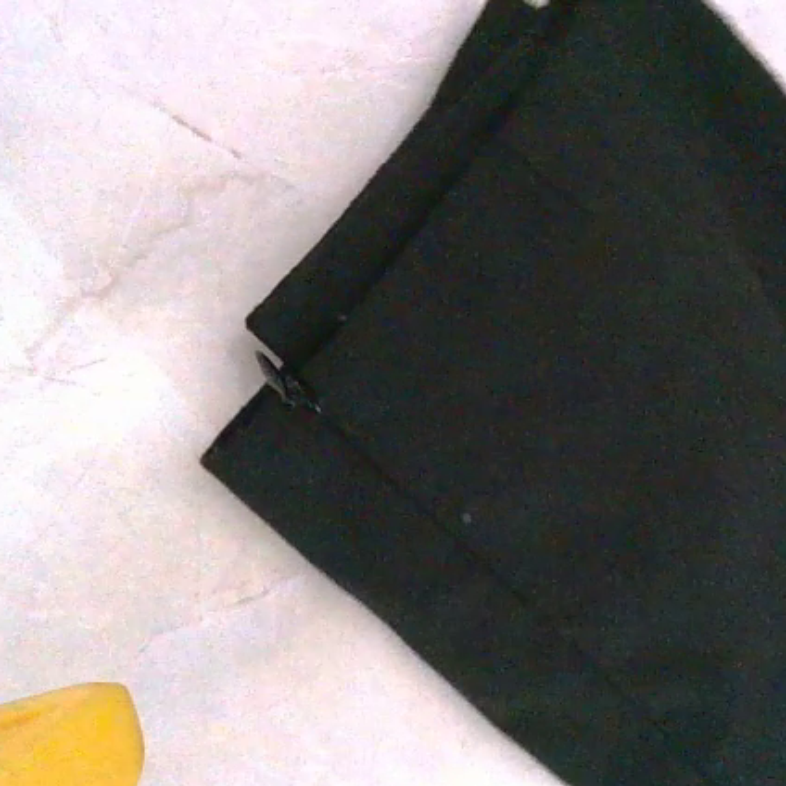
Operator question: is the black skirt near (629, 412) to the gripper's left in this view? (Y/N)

N

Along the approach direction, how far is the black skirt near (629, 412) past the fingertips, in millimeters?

137

